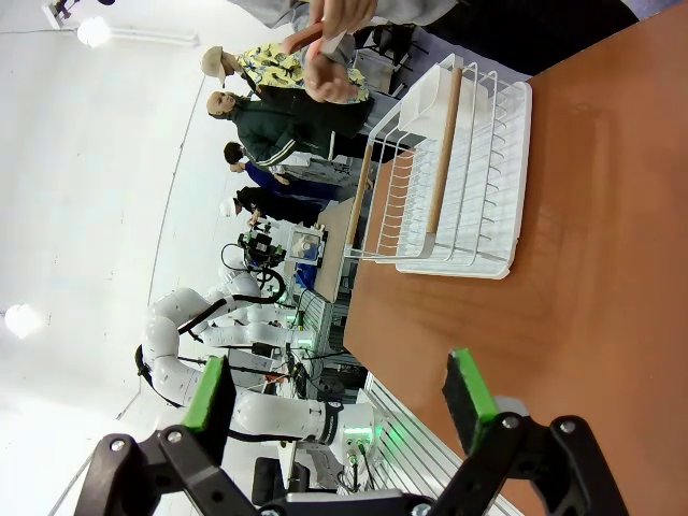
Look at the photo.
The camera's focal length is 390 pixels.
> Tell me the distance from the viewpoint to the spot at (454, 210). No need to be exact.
2 feet
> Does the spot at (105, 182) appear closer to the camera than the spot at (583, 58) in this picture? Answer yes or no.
no
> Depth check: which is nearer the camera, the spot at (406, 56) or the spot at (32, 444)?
the spot at (32, 444)
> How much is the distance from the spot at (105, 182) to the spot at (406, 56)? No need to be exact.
14 feet
